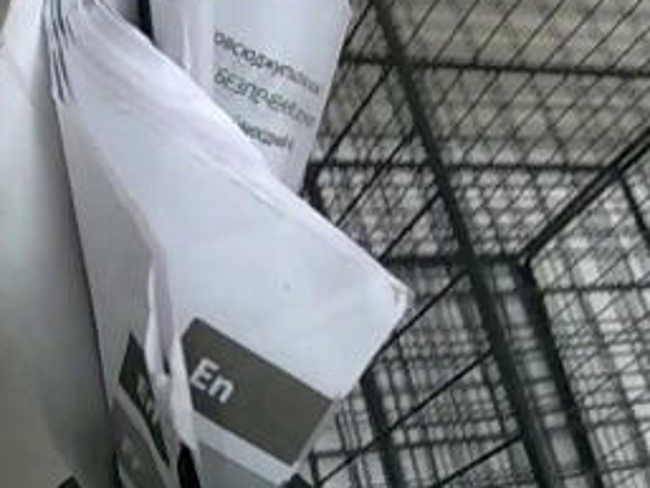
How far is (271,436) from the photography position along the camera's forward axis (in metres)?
0.084

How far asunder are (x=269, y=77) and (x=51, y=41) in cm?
2.8

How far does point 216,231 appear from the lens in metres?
0.084

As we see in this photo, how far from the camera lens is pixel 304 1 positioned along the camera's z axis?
0.357 feet

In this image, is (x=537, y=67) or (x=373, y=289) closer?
(x=373, y=289)

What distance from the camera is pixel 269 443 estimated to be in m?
0.084

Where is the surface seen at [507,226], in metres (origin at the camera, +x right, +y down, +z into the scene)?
(0.089, -0.008, 0.503)

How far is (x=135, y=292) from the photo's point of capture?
8.2 centimetres

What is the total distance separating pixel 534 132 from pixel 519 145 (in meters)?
0.012

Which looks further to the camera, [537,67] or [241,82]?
[537,67]

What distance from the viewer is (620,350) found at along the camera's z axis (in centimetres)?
49.5

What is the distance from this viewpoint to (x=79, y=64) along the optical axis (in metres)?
0.086

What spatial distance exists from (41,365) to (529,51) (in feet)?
1.306

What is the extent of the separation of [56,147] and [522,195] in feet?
1.402

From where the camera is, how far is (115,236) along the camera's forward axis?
82mm

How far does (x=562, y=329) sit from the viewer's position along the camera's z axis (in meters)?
0.487

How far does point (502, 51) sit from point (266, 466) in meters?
0.393

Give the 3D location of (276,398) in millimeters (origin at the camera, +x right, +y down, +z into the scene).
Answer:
(-4, 13, 84)

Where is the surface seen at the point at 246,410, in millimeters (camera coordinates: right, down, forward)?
(-7, 14, 83)

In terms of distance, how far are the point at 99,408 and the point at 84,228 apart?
17 mm
